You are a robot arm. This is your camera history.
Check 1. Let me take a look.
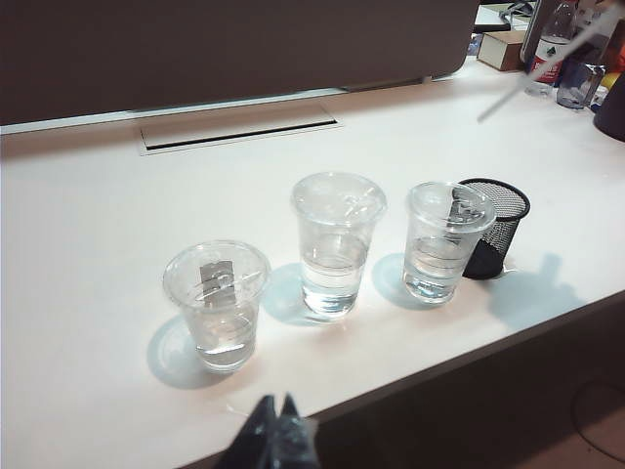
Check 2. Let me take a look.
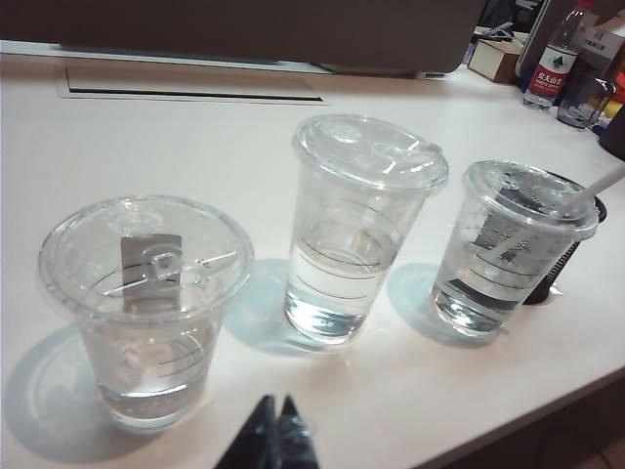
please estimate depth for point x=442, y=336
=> Approx. 36.3 centimetres.
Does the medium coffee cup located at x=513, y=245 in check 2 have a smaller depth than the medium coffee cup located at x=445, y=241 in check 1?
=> Yes.
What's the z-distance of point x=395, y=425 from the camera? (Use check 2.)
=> Approx. 28.9 centimetres.
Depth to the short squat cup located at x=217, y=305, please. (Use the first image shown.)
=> Approx. 38.6 centimetres.
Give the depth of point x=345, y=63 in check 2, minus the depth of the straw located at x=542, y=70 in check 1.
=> -15.1 centimetres.
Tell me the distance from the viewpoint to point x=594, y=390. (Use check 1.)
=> Approx. 128.7 centimetres.
